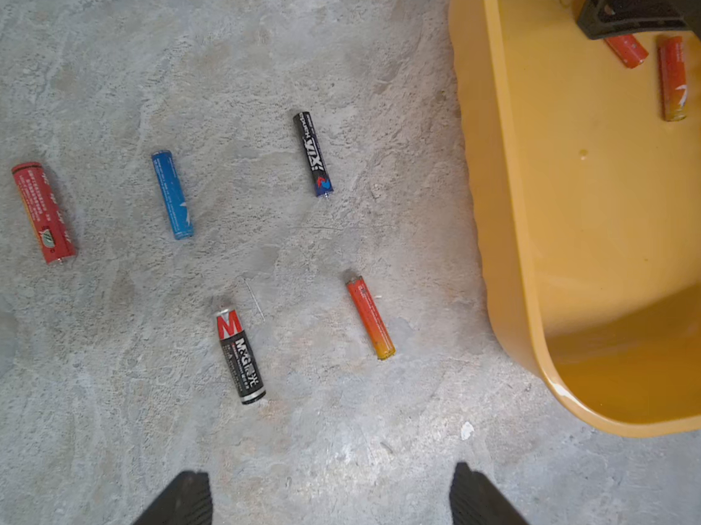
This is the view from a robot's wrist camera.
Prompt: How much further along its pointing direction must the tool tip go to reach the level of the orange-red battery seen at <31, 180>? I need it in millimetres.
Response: 129 mm

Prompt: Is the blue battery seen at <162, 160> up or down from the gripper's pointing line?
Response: up

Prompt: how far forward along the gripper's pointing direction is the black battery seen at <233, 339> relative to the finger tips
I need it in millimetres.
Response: 102 mm

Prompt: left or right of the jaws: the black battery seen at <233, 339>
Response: left

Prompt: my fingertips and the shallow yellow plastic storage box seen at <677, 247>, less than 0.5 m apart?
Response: yep

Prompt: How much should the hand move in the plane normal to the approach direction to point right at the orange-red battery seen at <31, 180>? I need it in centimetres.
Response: left by 14.6 cm, up by 2.5 cm

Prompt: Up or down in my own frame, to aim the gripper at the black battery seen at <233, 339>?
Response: down

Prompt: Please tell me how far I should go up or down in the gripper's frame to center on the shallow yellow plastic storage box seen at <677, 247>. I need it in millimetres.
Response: down by 21 mm

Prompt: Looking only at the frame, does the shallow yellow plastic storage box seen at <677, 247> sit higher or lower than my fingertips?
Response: higher

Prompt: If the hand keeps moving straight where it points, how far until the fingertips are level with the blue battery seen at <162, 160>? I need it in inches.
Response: 5.6 in

